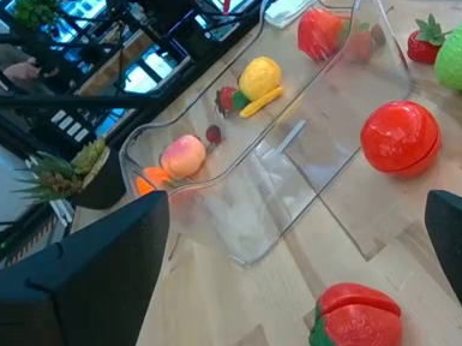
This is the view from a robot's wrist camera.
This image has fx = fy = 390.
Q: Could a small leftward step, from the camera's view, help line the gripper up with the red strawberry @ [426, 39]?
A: no
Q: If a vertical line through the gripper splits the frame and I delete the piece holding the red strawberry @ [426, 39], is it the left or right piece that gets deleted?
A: right
